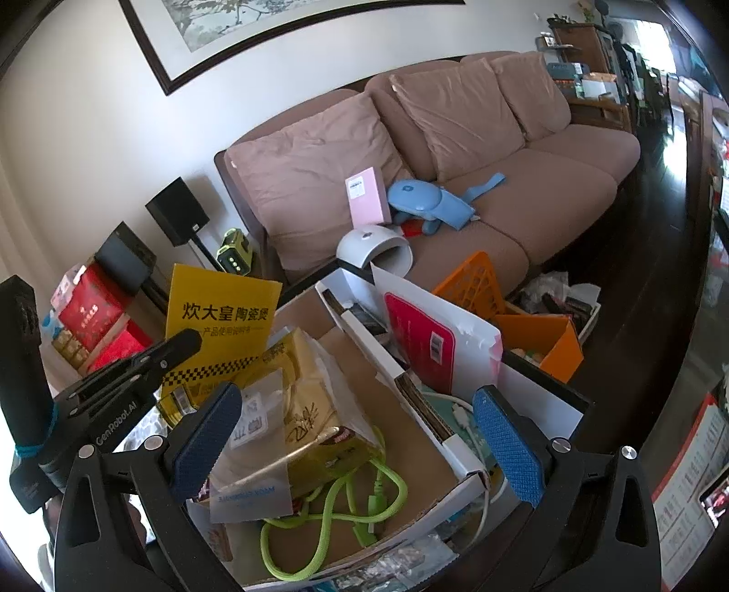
From the look of it, the spot at [512, 444] is 7.1 centimetres from the camera.
Given the spot at [237, 339] and the spot at [478, 480], the farther one from the lens is the spot at [237, 339].
From the look of it, the spot at [378, 223] is 76.8 centimetres from the camera.
The actual distance between the spot at [237, 339] and the spot at [531, 401] is close to 23.9 centimetres.
The straight-line distance between the spot at [463, 192] and the spot at [217, 153] is 95.4 centimetres.
Of the two, the spot at [531, 401] and the spot at [463, 192], the farther is the spot at [463, 192].
The photo places the spot at [217, 153] at a depth of 91.9 centimetres.
